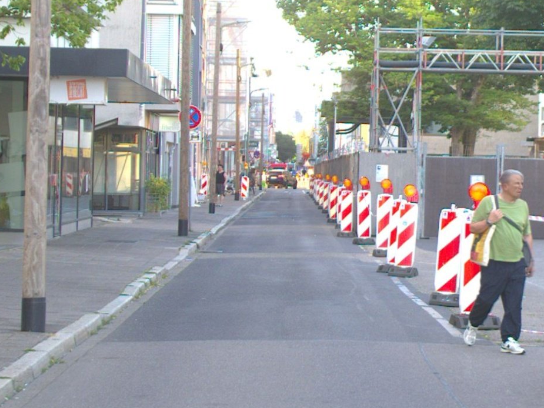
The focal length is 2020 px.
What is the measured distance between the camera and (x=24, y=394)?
13880 millimetres

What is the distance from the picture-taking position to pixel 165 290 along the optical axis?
88.1ft

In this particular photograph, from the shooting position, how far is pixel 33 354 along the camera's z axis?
16.3 m

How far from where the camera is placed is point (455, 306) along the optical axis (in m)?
24.6

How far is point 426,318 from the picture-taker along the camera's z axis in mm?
21721
